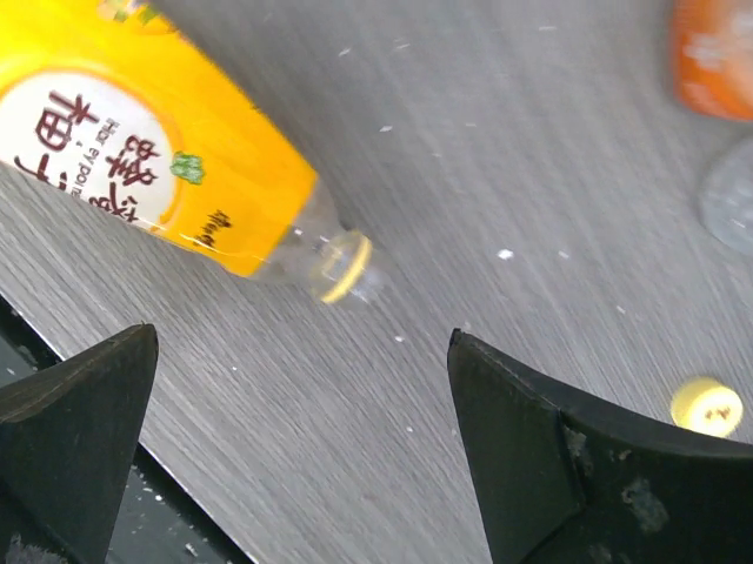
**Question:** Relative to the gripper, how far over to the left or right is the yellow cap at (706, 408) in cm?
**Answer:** right by 20.7

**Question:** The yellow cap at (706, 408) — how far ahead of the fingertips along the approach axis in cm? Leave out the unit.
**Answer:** 3.3

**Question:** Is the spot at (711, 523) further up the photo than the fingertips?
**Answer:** no

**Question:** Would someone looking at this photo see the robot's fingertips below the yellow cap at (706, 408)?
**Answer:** no

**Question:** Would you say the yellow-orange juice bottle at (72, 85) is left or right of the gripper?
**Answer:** left

